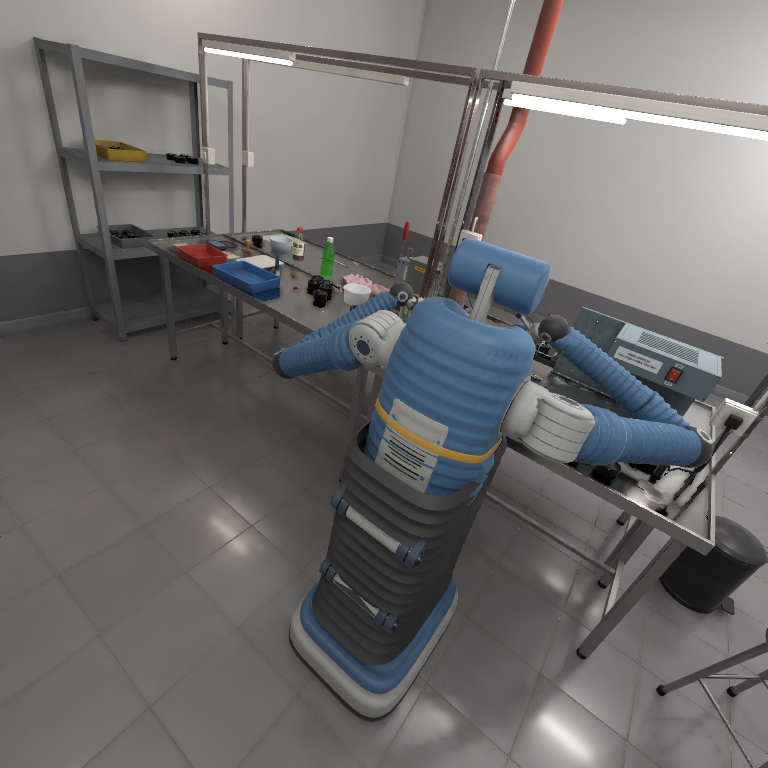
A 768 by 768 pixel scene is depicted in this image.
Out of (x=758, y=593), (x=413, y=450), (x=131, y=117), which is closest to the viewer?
(x=413, y=450)

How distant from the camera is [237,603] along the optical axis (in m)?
1.516

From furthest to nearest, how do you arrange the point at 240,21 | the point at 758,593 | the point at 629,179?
the point at 629,179, the point at 240,21, the point at 758,593

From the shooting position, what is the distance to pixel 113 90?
2.517 meters

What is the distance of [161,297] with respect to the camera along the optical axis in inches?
128.42

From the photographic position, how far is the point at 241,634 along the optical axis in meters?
1.432

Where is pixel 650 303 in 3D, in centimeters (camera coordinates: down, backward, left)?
(-75.9, -392.3, -251.2)

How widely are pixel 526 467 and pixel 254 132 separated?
3.269 m

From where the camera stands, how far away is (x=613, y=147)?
369.2cm

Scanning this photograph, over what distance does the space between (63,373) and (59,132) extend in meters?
1.390

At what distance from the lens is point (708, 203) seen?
11.308 ft

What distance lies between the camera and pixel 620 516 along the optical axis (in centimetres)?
219.5

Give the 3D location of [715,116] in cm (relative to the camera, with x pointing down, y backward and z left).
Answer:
(-69.6, -108.3, -86.3)

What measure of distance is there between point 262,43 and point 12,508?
2.248 metres

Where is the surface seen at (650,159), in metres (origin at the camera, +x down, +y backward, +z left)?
(-1.926, -3.571, -2.286)

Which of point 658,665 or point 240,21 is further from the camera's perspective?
point 240,21

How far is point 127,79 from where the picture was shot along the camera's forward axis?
2.547m

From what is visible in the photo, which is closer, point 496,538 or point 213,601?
point 213,601

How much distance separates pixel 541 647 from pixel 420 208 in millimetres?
4595

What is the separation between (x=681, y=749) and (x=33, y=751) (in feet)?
6.398

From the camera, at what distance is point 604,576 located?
1.829 meters

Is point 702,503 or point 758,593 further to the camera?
point 758,593

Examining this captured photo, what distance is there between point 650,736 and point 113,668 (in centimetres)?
175.9
